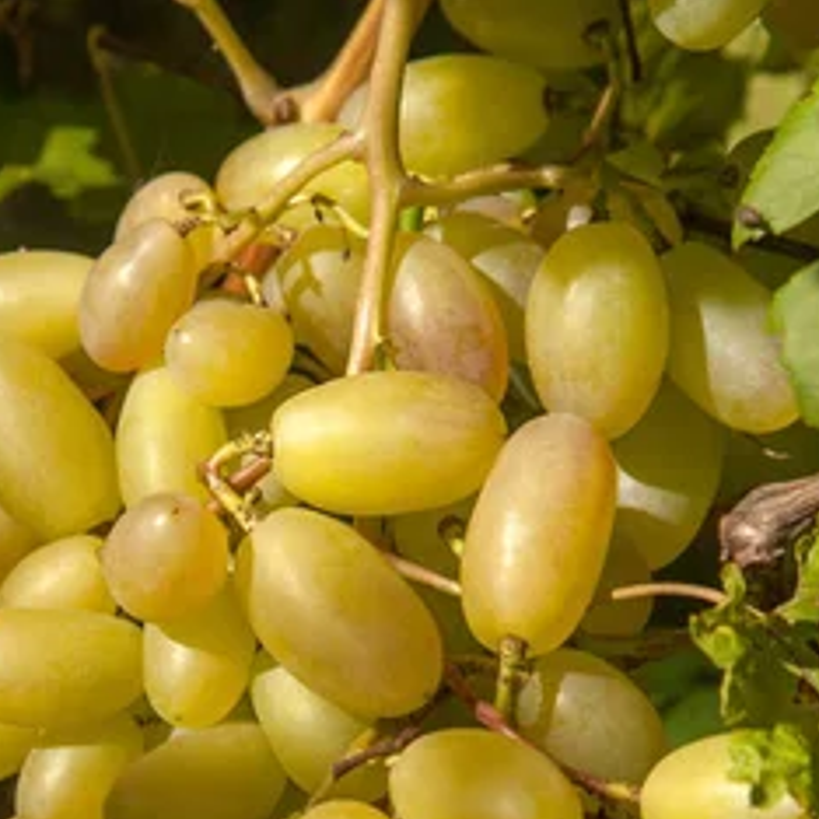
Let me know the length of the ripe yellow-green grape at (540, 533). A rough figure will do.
1 inch
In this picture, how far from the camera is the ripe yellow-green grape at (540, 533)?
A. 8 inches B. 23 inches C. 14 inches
C. 14 inches
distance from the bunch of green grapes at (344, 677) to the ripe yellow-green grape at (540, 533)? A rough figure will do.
1 inch
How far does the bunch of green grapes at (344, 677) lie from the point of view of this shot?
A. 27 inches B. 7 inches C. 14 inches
C. 14 inches
